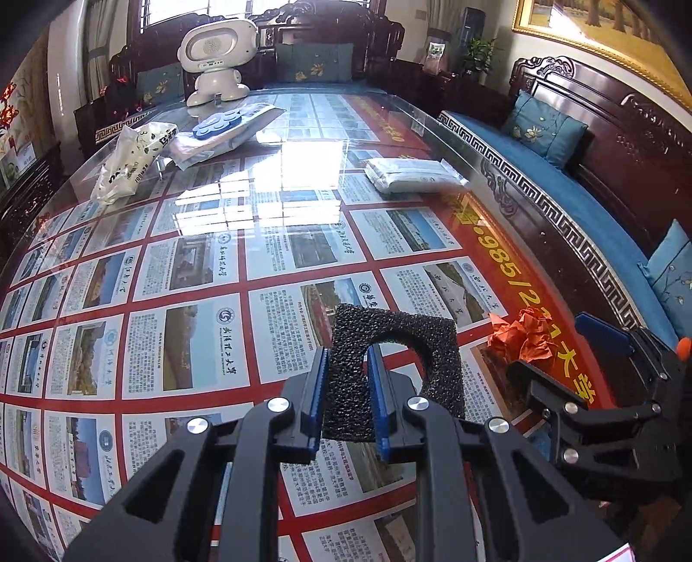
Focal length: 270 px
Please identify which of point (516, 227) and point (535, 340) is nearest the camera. Point (535, 340).
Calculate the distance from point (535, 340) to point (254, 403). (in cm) About 17.5 cm.
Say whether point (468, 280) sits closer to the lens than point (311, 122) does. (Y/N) Y.
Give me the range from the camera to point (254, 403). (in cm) About 13.6 cm.
